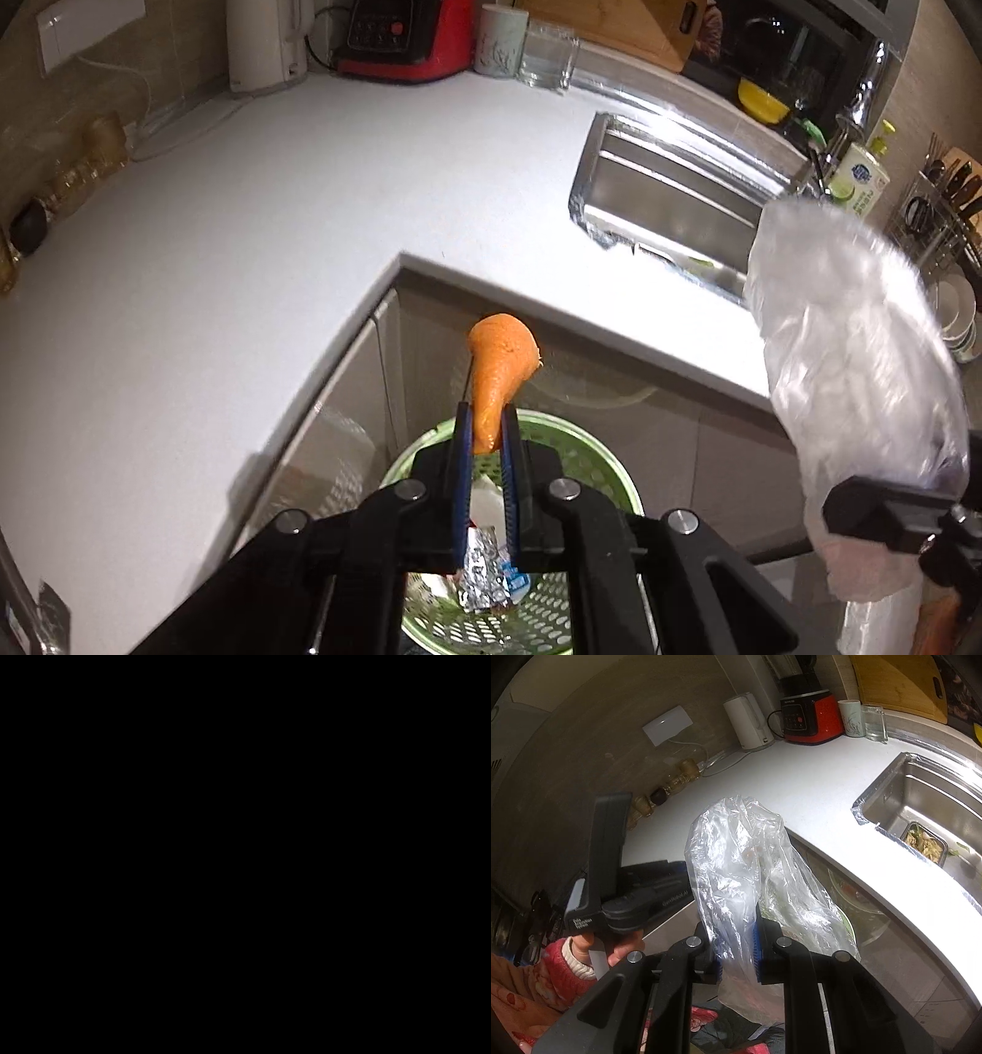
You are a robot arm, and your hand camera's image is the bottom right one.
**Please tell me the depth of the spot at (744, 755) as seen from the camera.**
about 727 mm

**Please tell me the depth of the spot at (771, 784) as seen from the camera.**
about 480 mm

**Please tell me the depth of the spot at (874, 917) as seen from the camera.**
about 261 mm

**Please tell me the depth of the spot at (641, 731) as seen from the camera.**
about 592 mm

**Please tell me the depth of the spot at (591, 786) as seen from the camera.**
about 593 mm

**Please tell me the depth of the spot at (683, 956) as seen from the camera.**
about 68 mm

